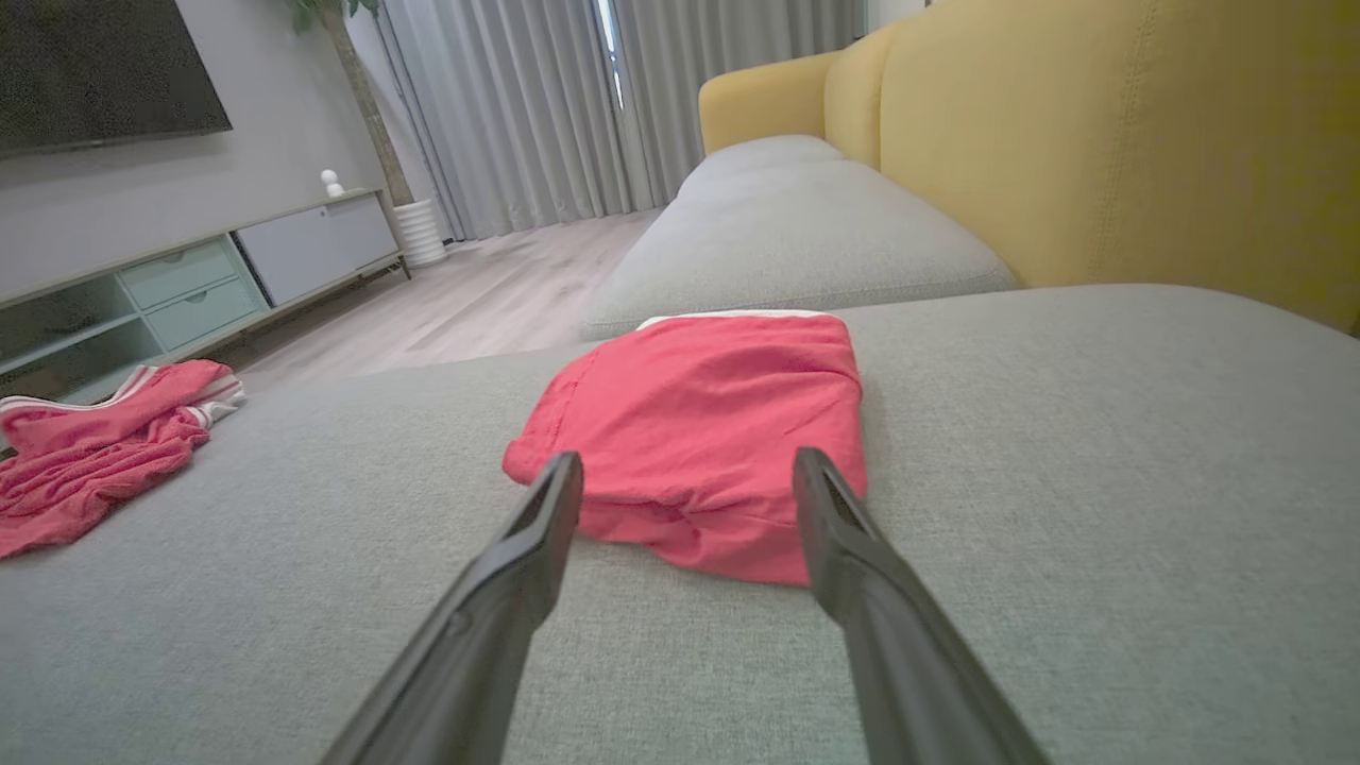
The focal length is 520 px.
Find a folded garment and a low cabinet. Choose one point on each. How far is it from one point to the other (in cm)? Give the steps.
Folded garment: at (707, 424), depth: about 25.0 cm
Low cabinet: at (213, 276), depth: about 189.9 cm
Offset in the image plane: about 184.9 cm
Depth offset = 189.9 - 25.0 = 164.9 cm
Distance = sqrt(offset in the image plane^2 + depth offset^2) = sqrt(184.9^2 + 164.9^2) = 247.7 cm
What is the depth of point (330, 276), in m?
2.41
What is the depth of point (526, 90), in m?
3.38
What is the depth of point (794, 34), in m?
3.05
